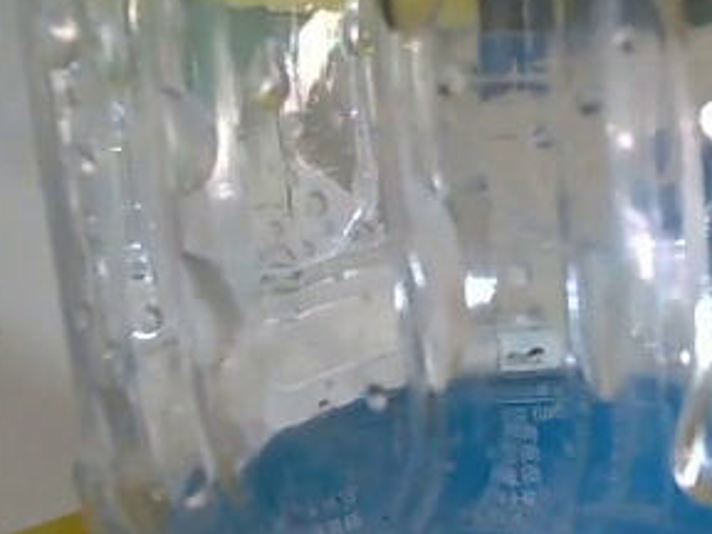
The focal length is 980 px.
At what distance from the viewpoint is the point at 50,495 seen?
1.498 feet

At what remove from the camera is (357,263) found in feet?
0.22

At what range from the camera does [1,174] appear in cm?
53.6

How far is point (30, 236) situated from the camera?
527 millimetres

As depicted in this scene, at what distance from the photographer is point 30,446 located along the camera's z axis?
0.46 metres

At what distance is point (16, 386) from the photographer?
18.65 inches
